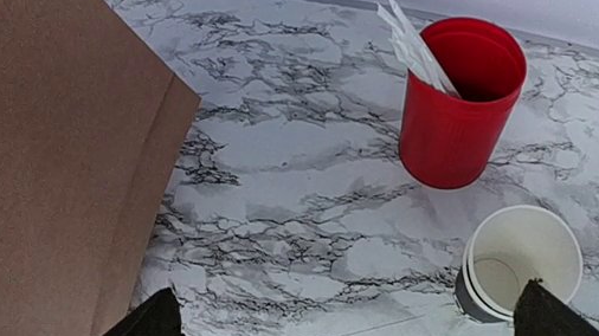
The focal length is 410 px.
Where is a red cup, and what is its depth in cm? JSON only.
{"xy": [460, 105], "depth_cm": 31.3}
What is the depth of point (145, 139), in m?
0.312
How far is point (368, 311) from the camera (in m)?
0.356
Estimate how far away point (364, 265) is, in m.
0.385
